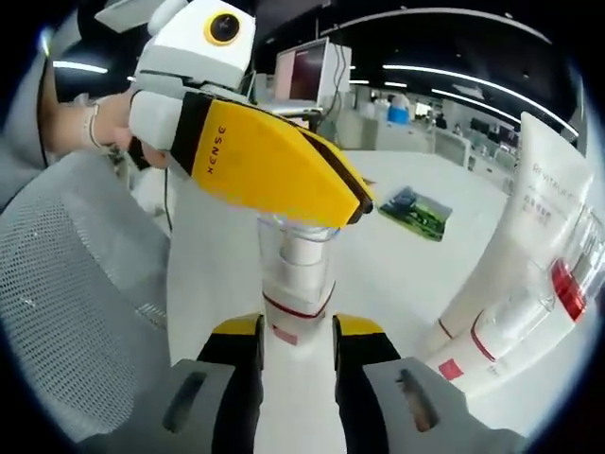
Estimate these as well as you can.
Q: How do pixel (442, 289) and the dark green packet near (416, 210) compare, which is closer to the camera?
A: pixel (442, 289)
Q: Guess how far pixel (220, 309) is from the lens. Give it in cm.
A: That's 16.2 cm.
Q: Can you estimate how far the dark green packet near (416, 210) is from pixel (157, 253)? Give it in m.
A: 0.410 m
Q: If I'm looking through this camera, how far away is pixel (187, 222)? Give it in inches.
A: Somewhere near 10.6 in.
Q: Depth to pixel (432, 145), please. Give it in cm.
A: Looks like 159.9 cm.
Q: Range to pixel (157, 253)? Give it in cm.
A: That's 21.0 cm.
